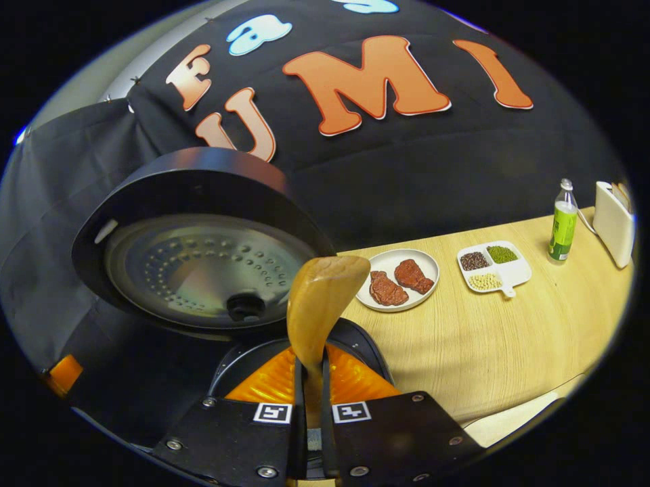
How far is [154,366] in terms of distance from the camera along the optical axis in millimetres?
492

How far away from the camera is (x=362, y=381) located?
3.44 inches

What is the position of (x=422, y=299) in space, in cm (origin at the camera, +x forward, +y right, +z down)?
(39.3, 20.0, 12.6)

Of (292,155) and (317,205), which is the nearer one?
(292,155)

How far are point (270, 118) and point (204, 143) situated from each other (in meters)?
0.268

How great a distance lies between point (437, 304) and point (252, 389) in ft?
1.354

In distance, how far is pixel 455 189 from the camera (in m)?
0.510

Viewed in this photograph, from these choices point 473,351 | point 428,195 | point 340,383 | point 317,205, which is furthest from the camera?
point 317,205

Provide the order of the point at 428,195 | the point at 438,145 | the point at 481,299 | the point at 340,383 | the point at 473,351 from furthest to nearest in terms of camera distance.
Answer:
the point at 428,195 > the point at 438,145 > the point at 481,299 > the point at 473,351 > the point at 340,383

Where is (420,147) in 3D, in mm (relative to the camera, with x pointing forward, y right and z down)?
(473, 251, -281)

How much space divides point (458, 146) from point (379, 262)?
0.425 m

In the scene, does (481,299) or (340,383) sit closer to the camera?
(340,383)

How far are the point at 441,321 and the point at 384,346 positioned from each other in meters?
0.120

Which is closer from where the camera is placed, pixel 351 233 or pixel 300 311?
pixel 300 311

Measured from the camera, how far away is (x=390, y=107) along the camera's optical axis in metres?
0.424

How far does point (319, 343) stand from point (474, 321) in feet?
1.181

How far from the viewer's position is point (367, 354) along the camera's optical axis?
17.7 centimetres

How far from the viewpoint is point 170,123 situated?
52.0 cm

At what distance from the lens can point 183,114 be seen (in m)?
0.504

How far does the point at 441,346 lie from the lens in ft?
0.969

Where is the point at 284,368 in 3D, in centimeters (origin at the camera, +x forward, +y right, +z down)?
(9.8, -2.1, 7.8)

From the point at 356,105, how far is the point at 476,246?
19.84 inches

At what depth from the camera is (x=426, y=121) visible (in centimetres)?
42.2
